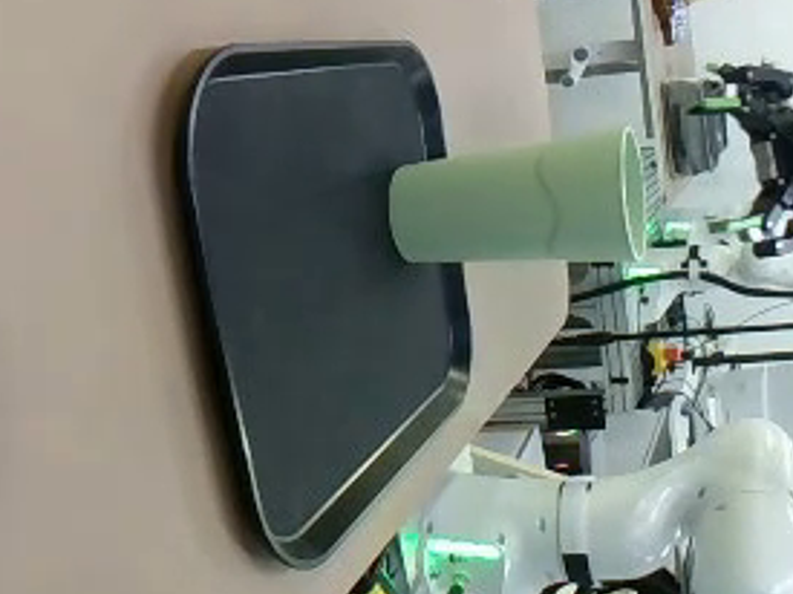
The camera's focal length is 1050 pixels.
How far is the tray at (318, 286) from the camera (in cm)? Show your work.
True size ≈ 26.3 cm
Edge pixels: (293, 48), (362, 510)
Size in pixels = √((362 − 293)² + (510 − 48)²) = 467 px
Distance = focal length × true size ÷ size in pixels = 1050 × 26.3 ÷ 467 = 59.1 cm
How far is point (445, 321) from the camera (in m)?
0.775
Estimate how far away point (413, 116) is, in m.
0.718
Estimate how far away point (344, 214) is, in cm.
60.9
